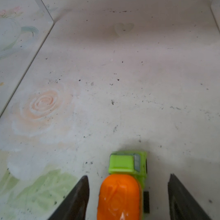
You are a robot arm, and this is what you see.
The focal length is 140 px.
How far from the camera would you say the orange-and-green car at pixel (120, 195) is? 8 cm
